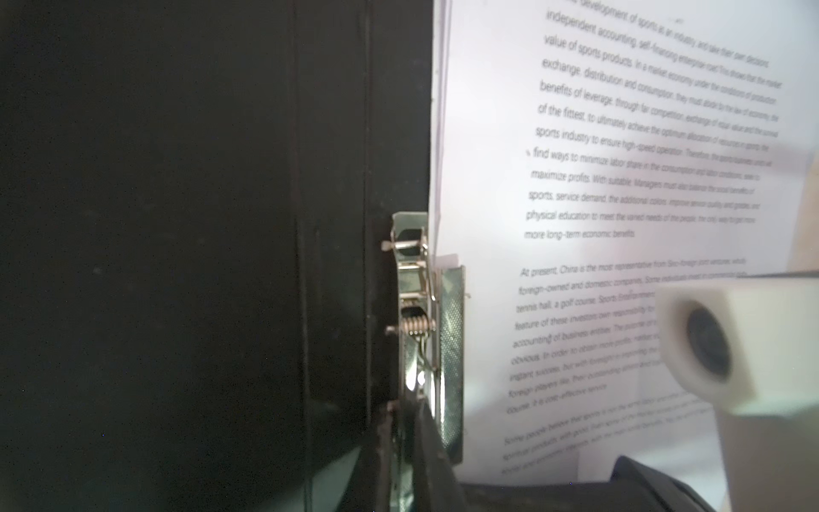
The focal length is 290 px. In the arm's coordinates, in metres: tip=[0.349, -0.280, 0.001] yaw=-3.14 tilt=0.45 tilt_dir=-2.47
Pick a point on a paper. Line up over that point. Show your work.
Paper: pixel (624, 150)
Spot straight below the gripper: (398, 421)
Error right in the picture ≈ 0.091 m
Error up in the picture ≈ 0.083 m
Picture right, in the arm's axes = (cos(yaw), sin(yaw)) = (cos(-3.14), sin(-3.14)) = (-1.000, -0.002)
Picture up, in the arm's axes = (-sin(yaw), cos(yaw)) = (0.002, -1.000)
Move = error right * picture right + error up * picture up = 0.091 * (-1.000, -0.002) + 0.083 * (0.002, -1.000) = (-0.091, -0.083) m
Target = tip + move = (0.349, -0.280) + (-0.091, -0.083) = (0.258, -0.363) m
Length of the move = sqrt((-0.091)^2 + (-0.083)^2) = 0.123 m
Already lined up (within 0.02 m)? 0.123 >= 0.02, so no
